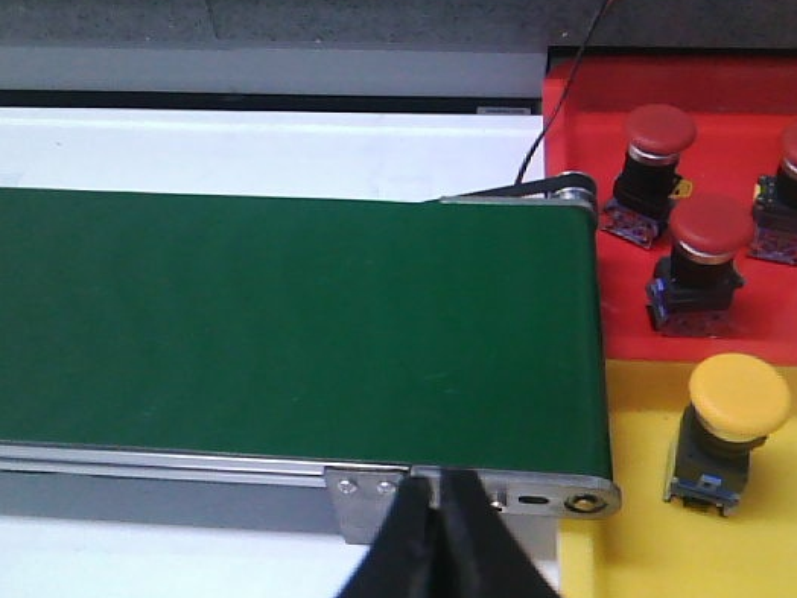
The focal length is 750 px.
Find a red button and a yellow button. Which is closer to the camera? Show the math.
Red button: pixel (657, 128), depth ~ 39.6 cm
Yellow button: pixel (738, 394), depth ~ 29.1 cm
Comparison: 29.1 < 39.6
Closer to the camera: yellow button
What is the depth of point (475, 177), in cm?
49.8
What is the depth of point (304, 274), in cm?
35.2
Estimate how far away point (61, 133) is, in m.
0.549
